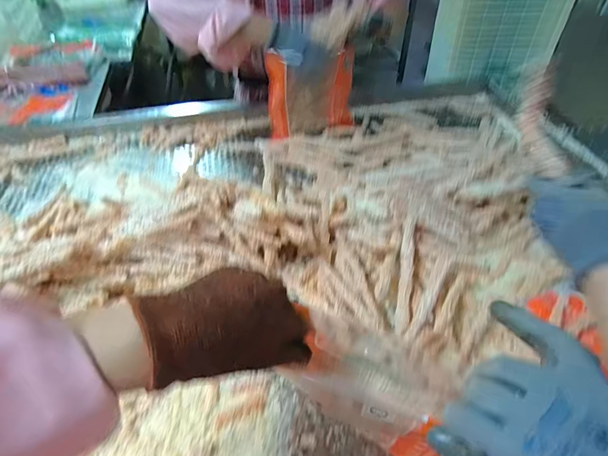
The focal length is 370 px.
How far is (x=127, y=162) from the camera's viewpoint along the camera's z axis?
935mm

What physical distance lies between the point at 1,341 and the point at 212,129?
0.892 m

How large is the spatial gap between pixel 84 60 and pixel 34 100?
32.4 cm

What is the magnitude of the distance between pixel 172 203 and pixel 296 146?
0.420 meters

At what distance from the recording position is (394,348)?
1.837 ft

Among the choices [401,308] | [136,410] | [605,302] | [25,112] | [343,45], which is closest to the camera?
[605,302]

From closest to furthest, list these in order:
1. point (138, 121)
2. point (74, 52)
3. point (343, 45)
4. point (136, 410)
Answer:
point (136, 410) < point (343, 45) < point (138, 121) < point (74, 52)

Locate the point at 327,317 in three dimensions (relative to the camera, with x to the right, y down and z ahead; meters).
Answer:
(0.038, 0.145, 0.603)

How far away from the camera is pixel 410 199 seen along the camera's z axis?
0.666m

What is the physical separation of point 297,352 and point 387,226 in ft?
1.495

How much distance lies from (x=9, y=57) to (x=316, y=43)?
144.9cm

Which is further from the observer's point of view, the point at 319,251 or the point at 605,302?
the point at 319,251

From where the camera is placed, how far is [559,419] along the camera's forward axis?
19.2 cm

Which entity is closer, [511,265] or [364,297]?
[364,297]

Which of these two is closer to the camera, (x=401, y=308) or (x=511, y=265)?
(x=401, y=308)

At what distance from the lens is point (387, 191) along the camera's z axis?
69.7 cm

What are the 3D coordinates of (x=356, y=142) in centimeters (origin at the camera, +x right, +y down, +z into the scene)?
(13.7, -22.0, 96.1)

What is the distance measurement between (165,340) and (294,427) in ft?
1.275

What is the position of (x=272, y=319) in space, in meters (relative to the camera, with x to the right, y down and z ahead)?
(-0.021, 0.062, 0.249)

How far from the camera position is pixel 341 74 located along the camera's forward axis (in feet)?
2.884

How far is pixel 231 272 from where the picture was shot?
0.261 m

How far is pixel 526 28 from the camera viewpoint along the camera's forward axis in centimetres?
215.2

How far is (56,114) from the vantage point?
1307 mm
